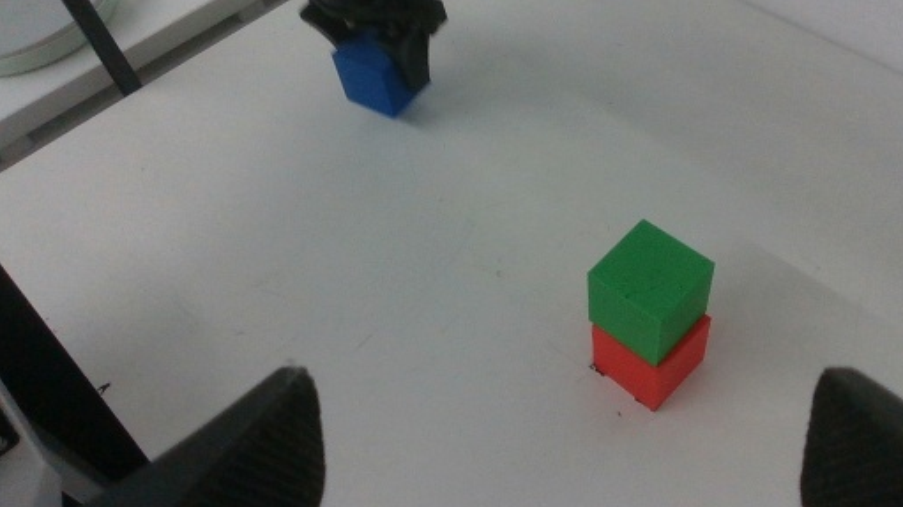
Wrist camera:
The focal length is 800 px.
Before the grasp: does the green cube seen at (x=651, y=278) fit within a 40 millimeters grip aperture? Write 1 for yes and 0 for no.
0
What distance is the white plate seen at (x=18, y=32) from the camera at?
Roughly 740 millimeters.
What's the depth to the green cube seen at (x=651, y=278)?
It's 419 millimeters away.
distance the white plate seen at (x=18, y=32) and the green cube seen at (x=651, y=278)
Straight line: 652 millimeters.
